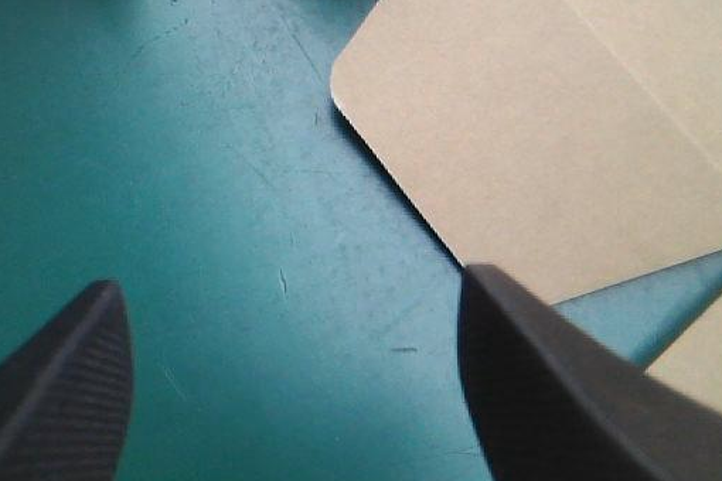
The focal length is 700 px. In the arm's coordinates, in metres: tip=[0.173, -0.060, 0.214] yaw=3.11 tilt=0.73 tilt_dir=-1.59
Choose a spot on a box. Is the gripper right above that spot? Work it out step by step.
Box: pixel (572, 106)
Going straight down, the gripper lands at: (296, 368)
Offset right in the image ≈ 0.115 m
Offset up in the image ≈ 0.098 m
Image right, in the arm's axes = (cos(yaw), sin(yaw)) = (cos(3.11), sin(3.11)) = (-1.000, 0.032)
Image up, in the arm's axes = (-sin(yaw), cos(yaw)) = (-0.032, -1.000)
Move = offset right · image right + offset up · image up = 0.115 · (-1.000, 0.032) + 0.098 · (-0.032, -1.000) = (-0.118, -0.094) m
Goal = tip + move = (0.173, -0.060) + (-0.118, -0.094) = (0.055, -0.154) m
Distance to move = √((-0.118)² + (-0.094)²) = 0.151 m
Lined up (within 0.02 m)? 0.151 ≥ 0.02, so no
